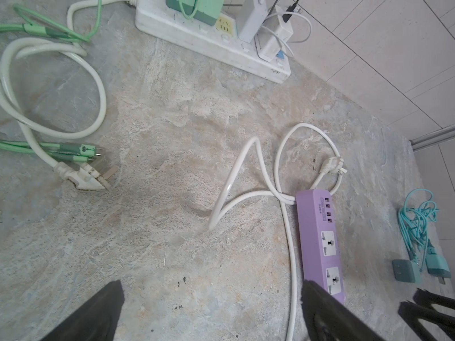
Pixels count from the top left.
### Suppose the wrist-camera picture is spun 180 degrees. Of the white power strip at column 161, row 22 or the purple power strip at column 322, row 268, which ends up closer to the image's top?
the purple power strip

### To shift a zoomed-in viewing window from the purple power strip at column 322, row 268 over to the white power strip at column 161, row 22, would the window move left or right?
left

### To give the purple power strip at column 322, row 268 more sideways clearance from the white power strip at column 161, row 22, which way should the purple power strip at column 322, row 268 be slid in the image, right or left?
right

